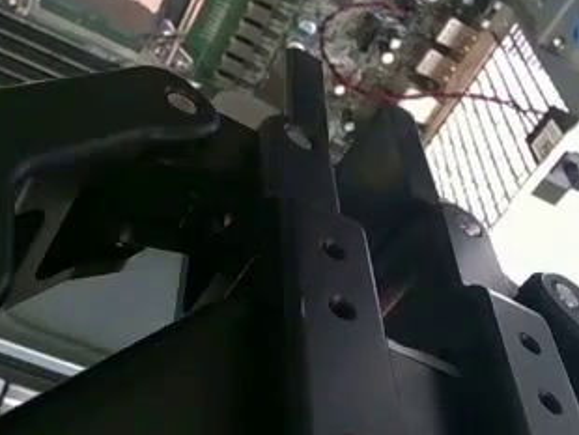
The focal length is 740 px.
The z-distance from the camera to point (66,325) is 29.1 cm.
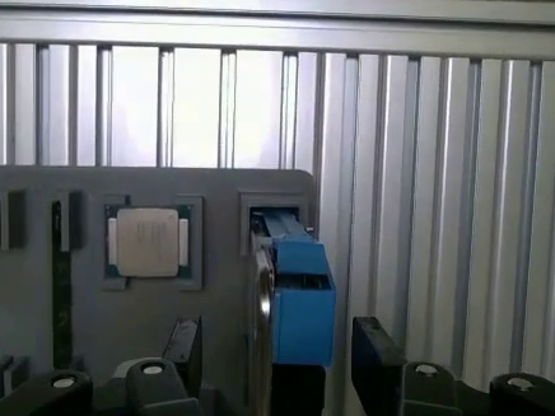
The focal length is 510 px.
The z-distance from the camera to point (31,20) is 30.1 cm.
